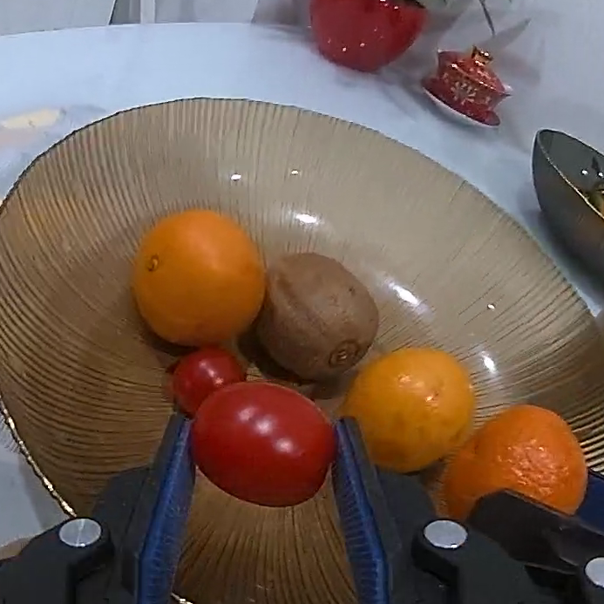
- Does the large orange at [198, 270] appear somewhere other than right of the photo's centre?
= yes
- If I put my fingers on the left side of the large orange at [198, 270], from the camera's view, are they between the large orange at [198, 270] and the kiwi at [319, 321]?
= no
